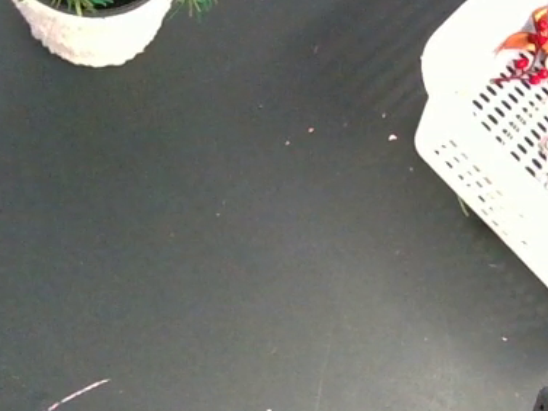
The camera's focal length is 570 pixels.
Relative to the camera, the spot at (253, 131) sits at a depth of 397 millimeters.
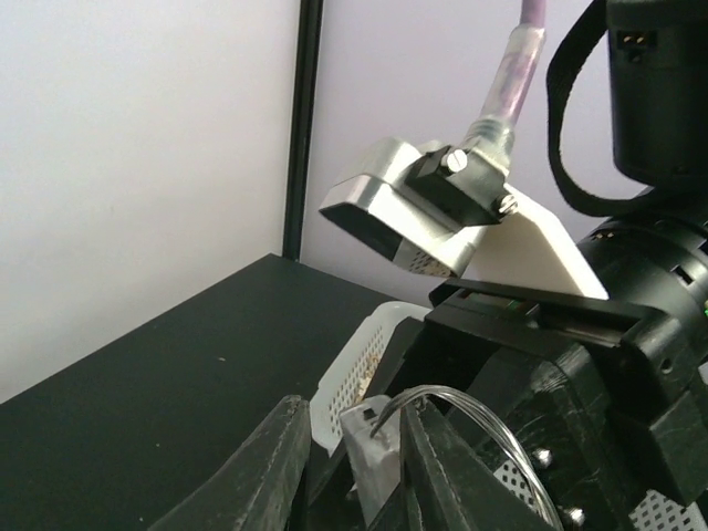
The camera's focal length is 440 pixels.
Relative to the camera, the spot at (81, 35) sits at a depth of 430 millimeters.
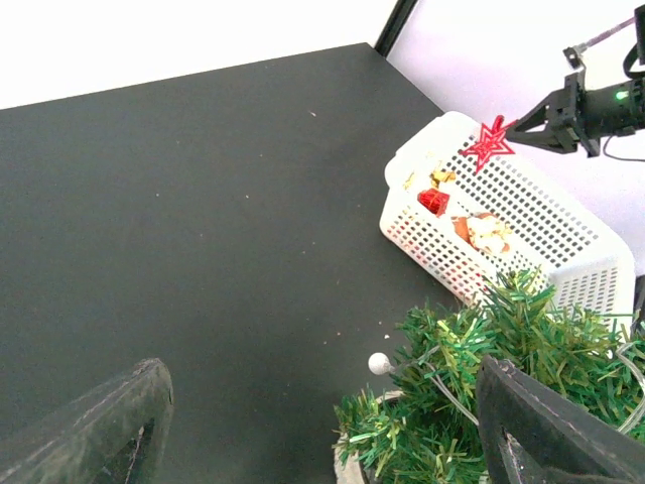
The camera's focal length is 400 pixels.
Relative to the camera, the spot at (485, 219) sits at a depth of 615 millimeters.
